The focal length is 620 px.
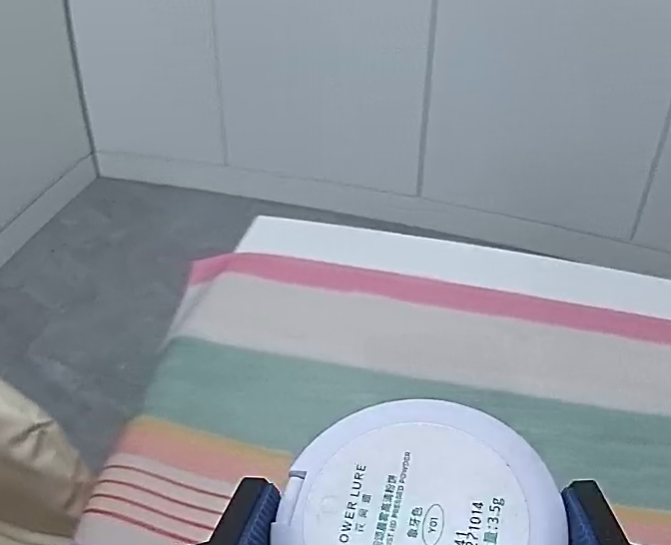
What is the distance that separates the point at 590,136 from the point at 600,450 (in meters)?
0.871

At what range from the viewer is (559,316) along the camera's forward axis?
1.618ft

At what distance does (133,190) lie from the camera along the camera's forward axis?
155.0 cm

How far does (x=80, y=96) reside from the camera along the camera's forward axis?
1475mm

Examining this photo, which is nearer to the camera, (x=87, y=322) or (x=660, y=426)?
(x=660, y=426)

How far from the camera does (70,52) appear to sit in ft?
4.547

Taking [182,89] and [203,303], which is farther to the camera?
[182,89]

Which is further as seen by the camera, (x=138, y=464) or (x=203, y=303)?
(x=203, y=303)

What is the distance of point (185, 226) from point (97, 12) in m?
0.576

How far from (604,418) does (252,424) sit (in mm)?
255

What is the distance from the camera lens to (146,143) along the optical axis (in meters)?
1.498

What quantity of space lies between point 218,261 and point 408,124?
30.34 inches

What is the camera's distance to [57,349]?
111.5 centimetres

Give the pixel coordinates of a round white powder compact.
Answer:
(418, 538)

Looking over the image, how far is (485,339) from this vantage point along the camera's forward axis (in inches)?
18.67

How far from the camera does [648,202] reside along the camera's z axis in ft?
3.709

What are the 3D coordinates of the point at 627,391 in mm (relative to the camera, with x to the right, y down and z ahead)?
(224, 89, 426)

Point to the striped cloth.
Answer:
(488, 402)

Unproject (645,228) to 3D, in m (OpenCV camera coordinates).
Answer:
(0.644, -0.106, 1.168)
